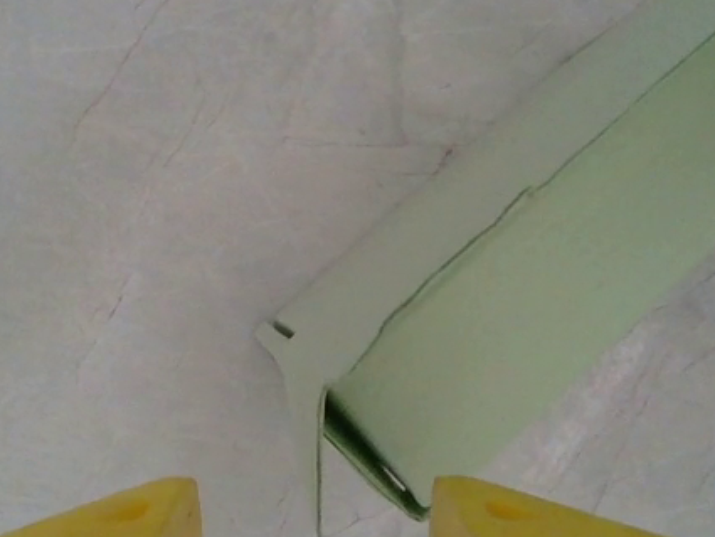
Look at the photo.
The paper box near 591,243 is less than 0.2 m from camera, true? no
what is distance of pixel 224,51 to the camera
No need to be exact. Depth: 0.22 m.
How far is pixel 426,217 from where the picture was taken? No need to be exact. I'd estimate 0.23 m.
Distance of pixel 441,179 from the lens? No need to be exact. Pixel 441,179 sits about 0.23 m away.
